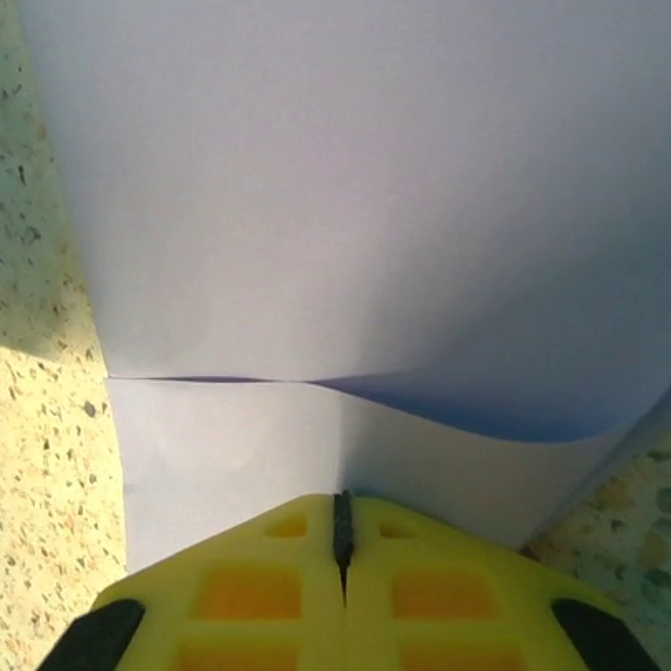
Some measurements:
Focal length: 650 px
remaining stroke from the jaw tips to the paper at (373, 130): 1.1 cm
shift to point the jaws at the paper at (373, 130): right by 0.3 cm, up by 5.5 cm
